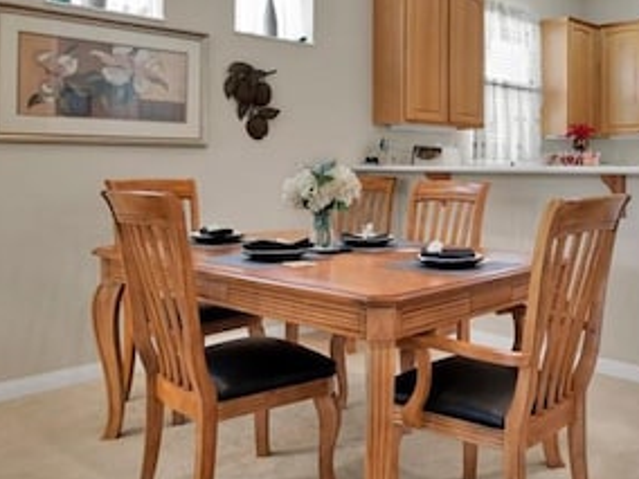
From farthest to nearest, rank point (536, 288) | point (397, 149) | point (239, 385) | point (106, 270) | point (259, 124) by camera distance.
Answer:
point (397, 149) → point (259, 124) → point (106, 270) → point (239, 385) → point (536, 288)

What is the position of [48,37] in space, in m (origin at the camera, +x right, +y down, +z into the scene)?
(-1.26, -0.97, 3.48)

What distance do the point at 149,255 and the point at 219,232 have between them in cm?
84

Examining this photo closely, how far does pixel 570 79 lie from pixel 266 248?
4.49 m

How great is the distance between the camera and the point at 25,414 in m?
3.31

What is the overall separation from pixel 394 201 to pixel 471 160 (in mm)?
1429

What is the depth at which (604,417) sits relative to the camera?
2.96 m

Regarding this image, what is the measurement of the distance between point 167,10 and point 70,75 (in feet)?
2.12

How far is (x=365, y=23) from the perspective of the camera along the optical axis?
15.6 ft

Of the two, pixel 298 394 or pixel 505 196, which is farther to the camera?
pixel 505 196

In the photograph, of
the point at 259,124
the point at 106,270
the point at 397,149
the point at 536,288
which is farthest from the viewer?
the point at 397,149

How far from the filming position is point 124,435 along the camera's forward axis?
301cm

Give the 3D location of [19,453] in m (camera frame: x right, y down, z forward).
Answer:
(-1.07, 0.76, 2.89)

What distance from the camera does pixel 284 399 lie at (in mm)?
2226

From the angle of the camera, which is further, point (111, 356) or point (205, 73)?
point (205, 73)

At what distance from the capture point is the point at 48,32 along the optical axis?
3.48 meters

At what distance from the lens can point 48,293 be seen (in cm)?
363

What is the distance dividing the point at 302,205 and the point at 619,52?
4.89 meters

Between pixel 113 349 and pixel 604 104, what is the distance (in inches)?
202

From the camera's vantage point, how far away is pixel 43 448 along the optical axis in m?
2.92

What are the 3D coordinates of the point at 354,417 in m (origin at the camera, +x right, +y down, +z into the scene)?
(0.16, 0.72, 3.07)

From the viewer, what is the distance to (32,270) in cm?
358

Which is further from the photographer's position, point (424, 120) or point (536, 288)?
point (424, 120)
